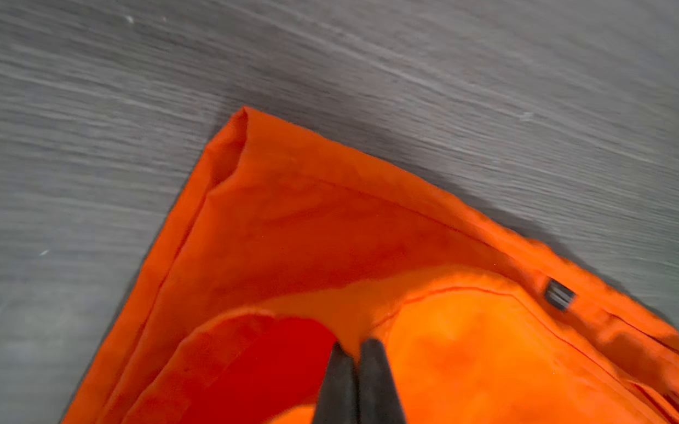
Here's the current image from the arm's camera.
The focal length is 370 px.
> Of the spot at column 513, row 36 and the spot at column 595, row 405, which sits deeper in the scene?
The spot at column 595, row 405.
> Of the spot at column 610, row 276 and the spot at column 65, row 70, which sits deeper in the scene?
The spot at column 610, row 276.
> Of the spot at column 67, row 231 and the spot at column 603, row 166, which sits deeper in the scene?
The spot at column 603, row 166.
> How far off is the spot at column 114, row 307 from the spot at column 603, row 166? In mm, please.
270 mm.
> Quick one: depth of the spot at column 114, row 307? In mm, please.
154 mm.
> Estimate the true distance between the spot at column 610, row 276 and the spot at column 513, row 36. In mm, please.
183 mm.
